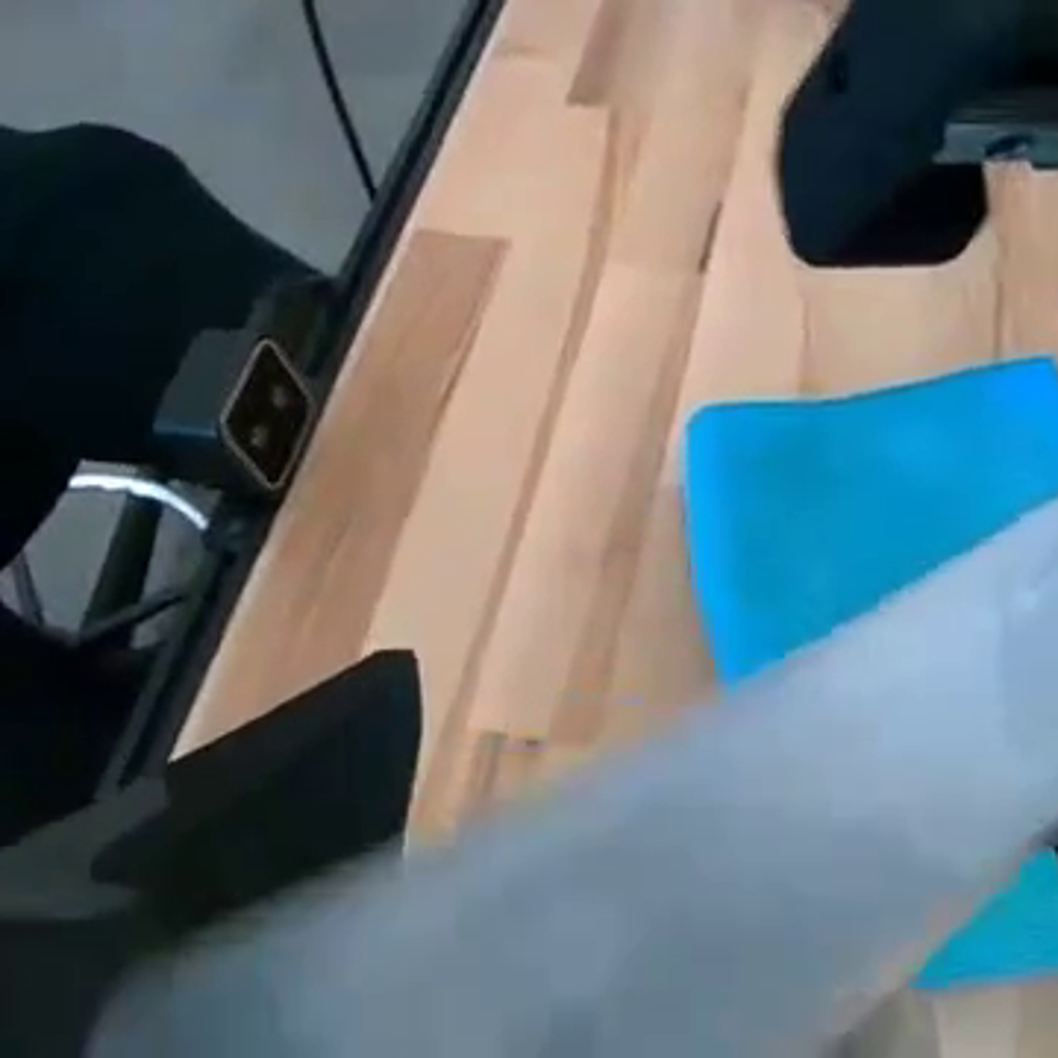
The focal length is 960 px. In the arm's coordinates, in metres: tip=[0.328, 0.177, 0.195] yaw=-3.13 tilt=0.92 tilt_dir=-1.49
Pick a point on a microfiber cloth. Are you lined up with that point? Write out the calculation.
Microfiber cloth: at (856, 486)
Where the gripper would land, going straight down: (742, 954)
Gap right in the image ≈ 0.048 m
Gap up in the image ≈ 0.149 m
Image right, in the arm's axes = (cos(yaw), sin(yaw)) = (cos(-3.13), sin(-3.13)) = (-1.000, -0.012)
Image up, in the arm's axes = (-sin(yaw), cos(yaw)) = (0.012, -1.000)
Move = gap right × image right + gap up × image up = 0.048 × (-1.000, -0.012) + 0.149 × (0.012, -1.000) = (-0.046, -0.150) m
Target = tip + move = (0.328, 0.177) + (-0.046, -0.150) = (0.282, 0.027) m
Length of the move = √((-0.046)² + (-0.150)²) = 0.157 m
Lined up (within 0.02 m)? 0.157 ≥ 0.02, so no
